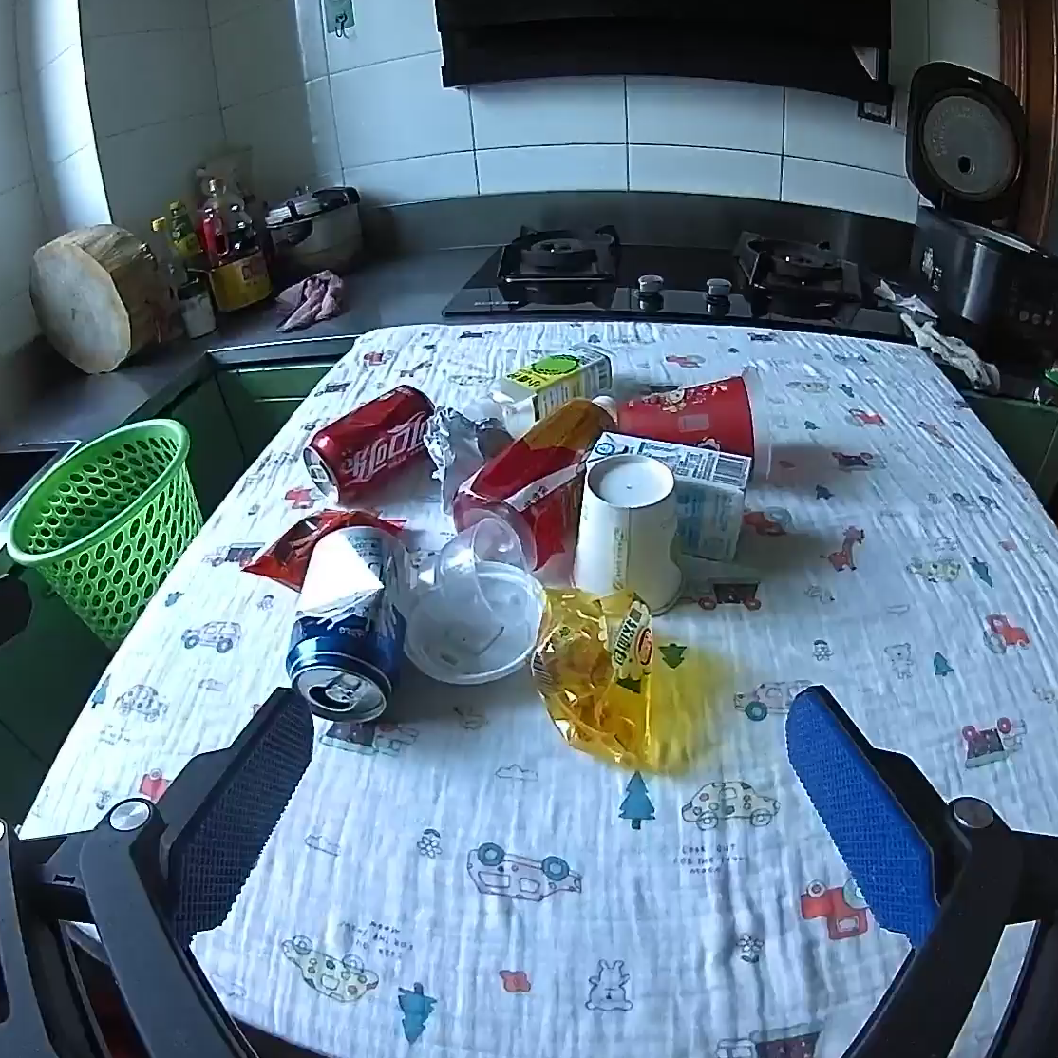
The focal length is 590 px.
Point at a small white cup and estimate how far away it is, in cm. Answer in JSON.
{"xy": [628, 522], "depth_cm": 32.2}
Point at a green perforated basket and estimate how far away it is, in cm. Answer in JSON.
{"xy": [110, 497], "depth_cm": 64.2}
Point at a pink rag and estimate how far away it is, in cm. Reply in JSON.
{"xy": [316, 300], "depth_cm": 91.6}
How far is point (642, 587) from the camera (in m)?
0.350
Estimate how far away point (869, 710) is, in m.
0.292
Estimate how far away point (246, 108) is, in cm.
100.6
